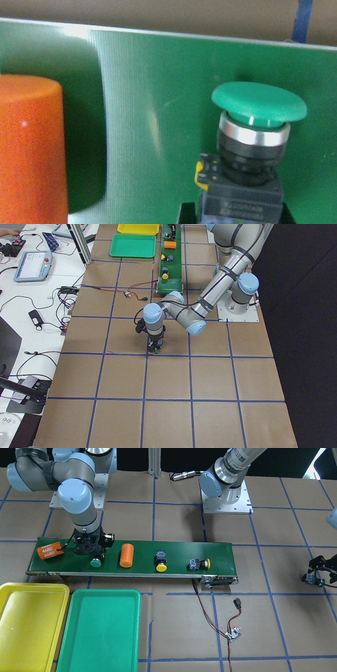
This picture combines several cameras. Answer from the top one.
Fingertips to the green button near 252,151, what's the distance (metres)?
0.054 m
